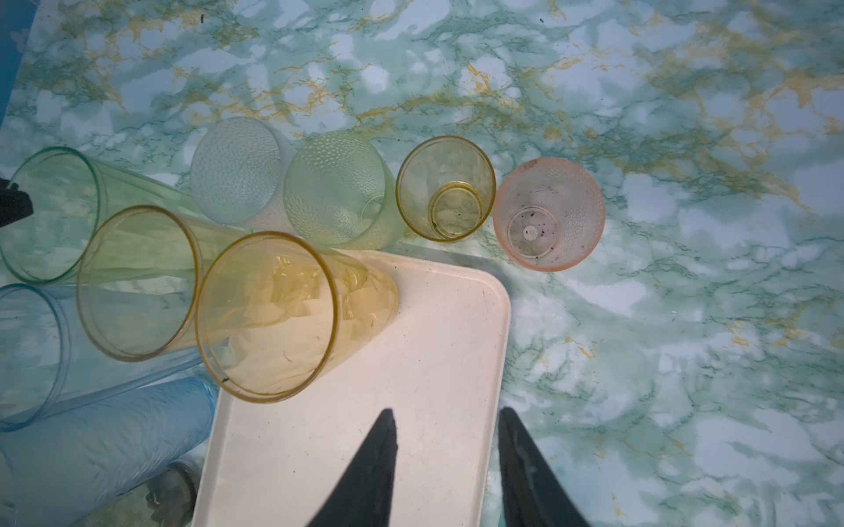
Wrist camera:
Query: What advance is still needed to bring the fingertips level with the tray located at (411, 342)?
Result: Estimated 6.2in.
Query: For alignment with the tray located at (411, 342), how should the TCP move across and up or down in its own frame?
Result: The in-plane displacement from the gripper axis to the tray located at (411, 342) amounts to 1.1in to the left and 4.3in down.
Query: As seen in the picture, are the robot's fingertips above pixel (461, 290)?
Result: No.
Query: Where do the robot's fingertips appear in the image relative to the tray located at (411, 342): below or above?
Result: In the image, the robot's fingertips are below the tray located at (411, 342).
